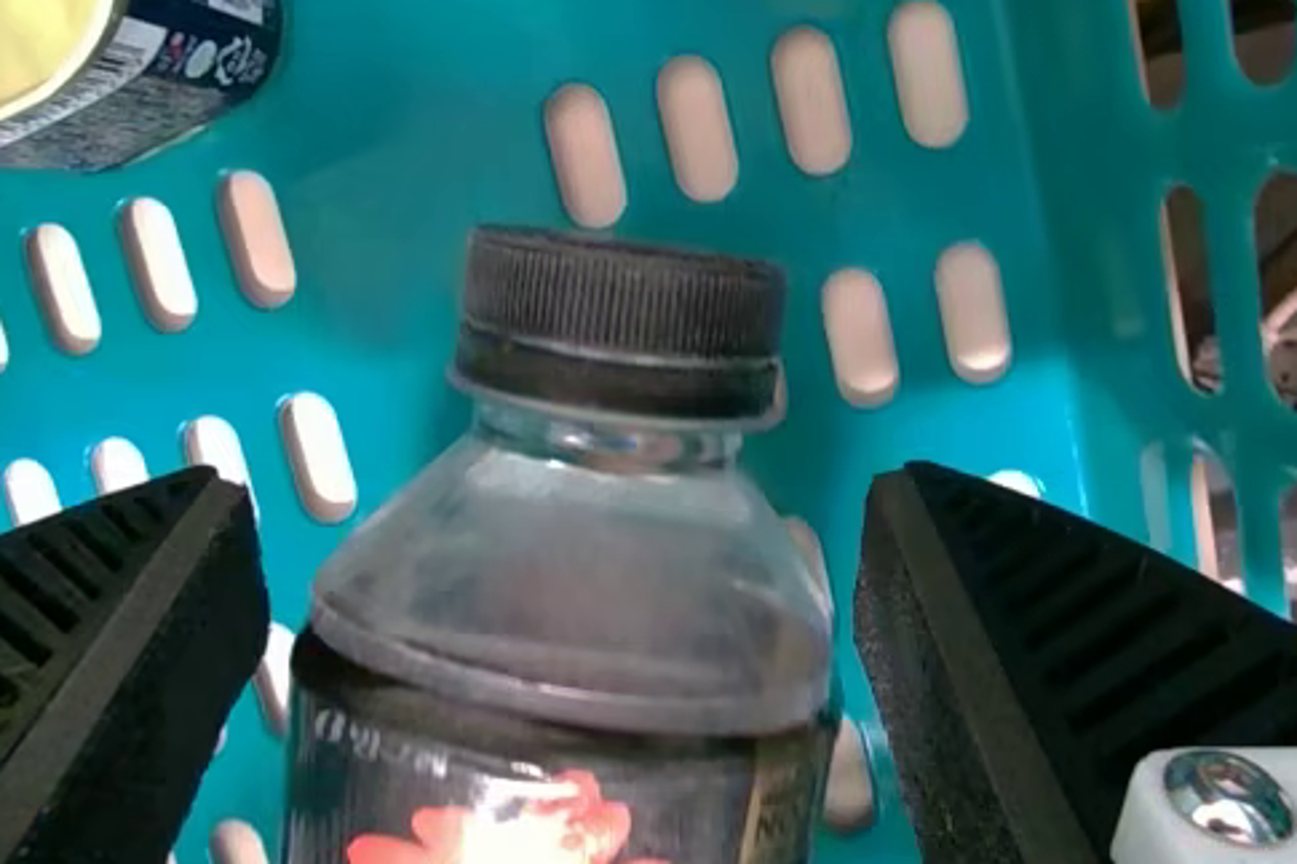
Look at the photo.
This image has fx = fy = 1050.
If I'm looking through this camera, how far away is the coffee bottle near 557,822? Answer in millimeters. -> Roughly 106 mm from the viewpoint.
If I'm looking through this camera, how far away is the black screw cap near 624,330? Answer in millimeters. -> Roughly 114 mm from the viewpoint.
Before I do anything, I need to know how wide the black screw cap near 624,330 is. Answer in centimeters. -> That'd be about 1.9 cm.
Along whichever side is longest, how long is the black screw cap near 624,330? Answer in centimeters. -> 3.8 cm.
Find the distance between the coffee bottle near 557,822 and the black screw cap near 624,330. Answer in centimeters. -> Just about 5.2 cm.
